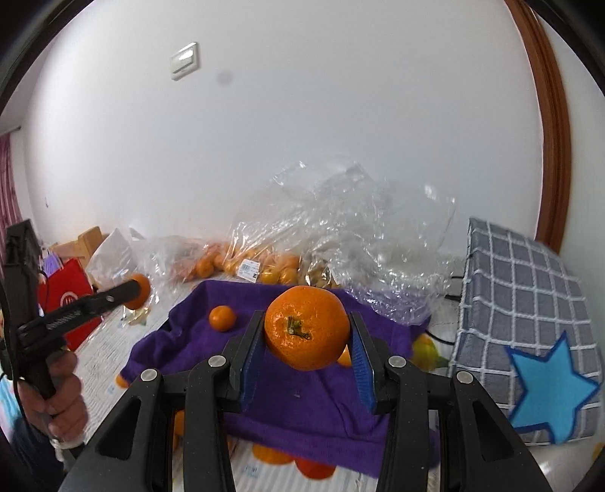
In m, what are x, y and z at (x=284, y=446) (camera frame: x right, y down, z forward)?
(-0.020, 0.167, 0.155)

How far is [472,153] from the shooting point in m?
0.33

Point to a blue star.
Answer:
(549, 390)

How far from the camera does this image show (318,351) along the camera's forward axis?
96mm

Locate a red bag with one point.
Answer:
(71, 299)

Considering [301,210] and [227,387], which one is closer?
[227,387]

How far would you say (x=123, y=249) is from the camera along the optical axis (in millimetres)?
512

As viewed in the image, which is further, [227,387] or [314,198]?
[314,198]

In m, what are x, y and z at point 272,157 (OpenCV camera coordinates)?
(-0.071, -0.202, 0.437)

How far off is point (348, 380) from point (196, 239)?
479mm

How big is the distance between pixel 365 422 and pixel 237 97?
56.9 centimetres

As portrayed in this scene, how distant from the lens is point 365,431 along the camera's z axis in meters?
0.16

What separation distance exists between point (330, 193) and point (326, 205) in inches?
1.03

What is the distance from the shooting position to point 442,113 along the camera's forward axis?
0.31m

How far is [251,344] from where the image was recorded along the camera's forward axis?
0.09 metres

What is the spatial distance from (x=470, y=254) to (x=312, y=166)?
32.2 cm

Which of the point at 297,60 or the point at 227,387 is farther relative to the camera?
the point at 297,60

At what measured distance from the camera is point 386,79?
0.31 metres

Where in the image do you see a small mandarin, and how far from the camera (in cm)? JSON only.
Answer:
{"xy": [221, 318], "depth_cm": 30.8}

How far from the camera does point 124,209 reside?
0.62m
